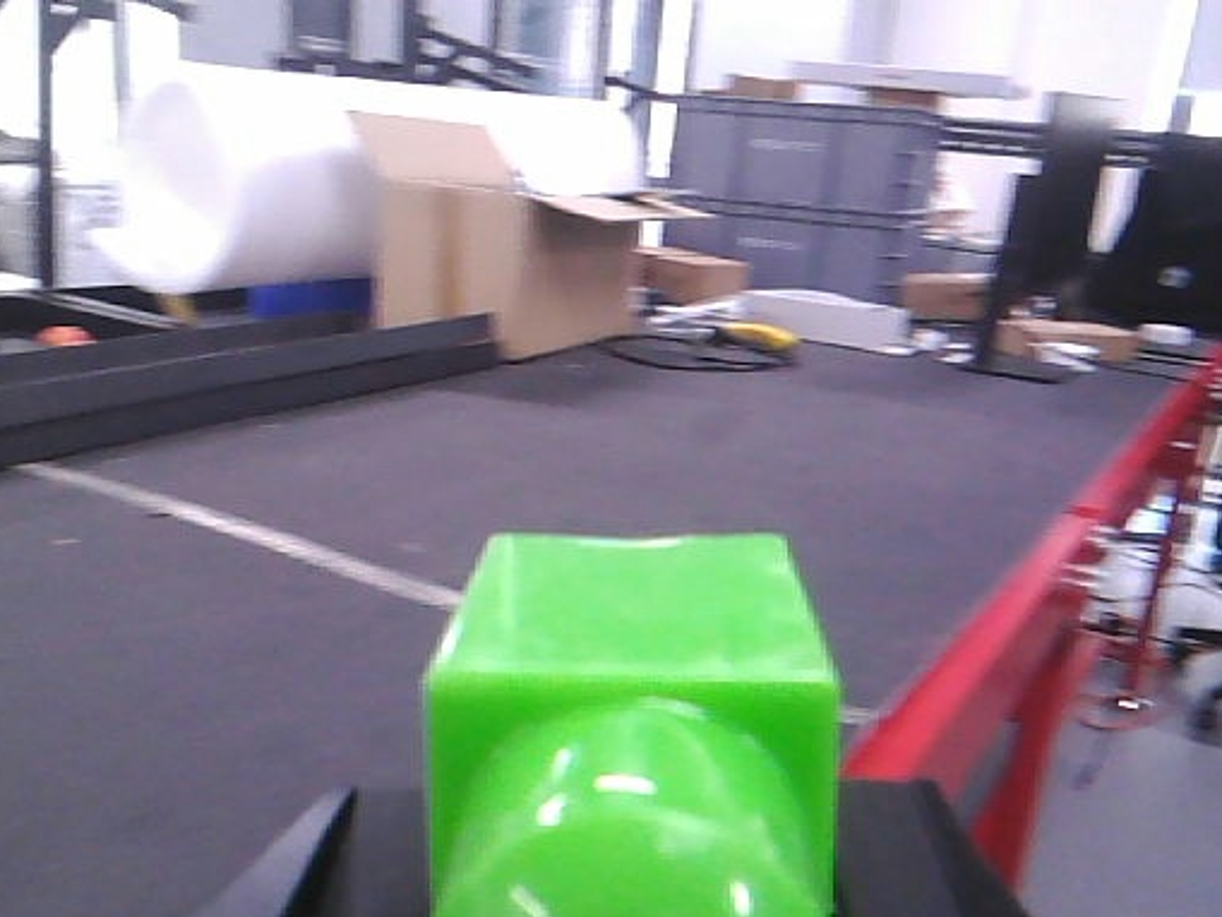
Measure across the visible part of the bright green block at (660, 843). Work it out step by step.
Real span ≈ 3.2 cm
Edge pixels: (433, 843), (831, 843)
Apparent span = 831 − 433 = 398 px
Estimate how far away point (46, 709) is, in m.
0.721
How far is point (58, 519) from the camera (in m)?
1.029
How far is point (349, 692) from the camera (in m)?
0.760
